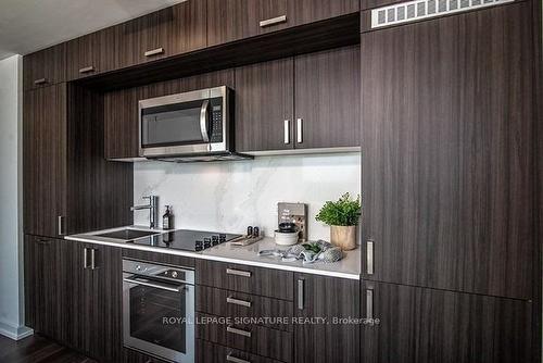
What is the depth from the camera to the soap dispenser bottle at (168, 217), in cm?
257.8
